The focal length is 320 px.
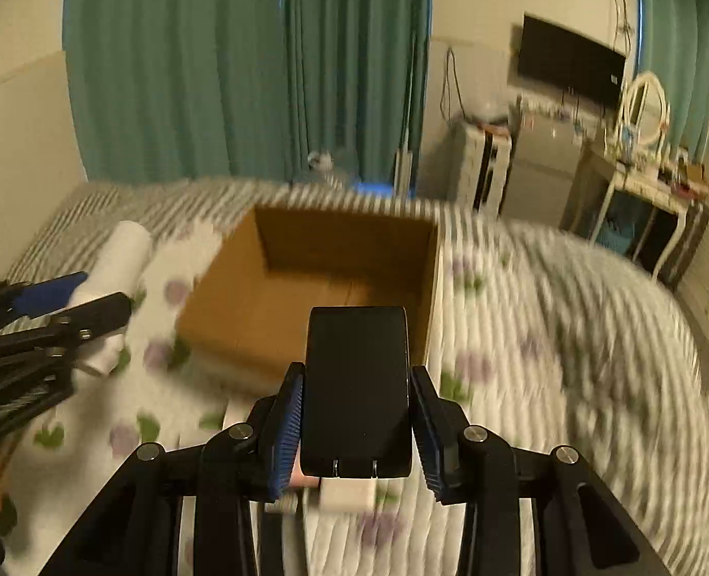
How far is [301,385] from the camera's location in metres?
0.106

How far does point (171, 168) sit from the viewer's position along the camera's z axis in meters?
1.109

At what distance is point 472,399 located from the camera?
289 mm

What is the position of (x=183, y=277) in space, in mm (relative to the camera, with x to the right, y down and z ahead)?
(-245, -15, 407)

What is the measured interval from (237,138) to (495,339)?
63.67 inches

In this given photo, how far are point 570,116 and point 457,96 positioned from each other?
71.7 cm

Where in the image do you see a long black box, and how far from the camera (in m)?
(281,541), 0.202 m

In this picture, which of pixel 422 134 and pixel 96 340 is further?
pixel 422 134

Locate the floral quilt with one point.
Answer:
(539,382)

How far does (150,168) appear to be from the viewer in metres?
1.007

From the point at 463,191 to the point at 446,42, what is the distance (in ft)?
3.223

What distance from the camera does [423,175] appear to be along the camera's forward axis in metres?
2.064

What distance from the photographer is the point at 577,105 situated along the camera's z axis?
54.43 inches

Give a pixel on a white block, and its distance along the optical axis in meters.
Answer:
[348,495], 0.234 meters

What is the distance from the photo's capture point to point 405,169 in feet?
6.799

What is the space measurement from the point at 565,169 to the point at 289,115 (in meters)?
1.809

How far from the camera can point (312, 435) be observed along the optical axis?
97 mm

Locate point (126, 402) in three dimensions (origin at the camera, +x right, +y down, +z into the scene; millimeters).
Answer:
(-261, 130, 276)

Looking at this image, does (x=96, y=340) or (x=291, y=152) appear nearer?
(x=96, y=340)

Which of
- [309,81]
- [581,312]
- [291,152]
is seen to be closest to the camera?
[581,312]
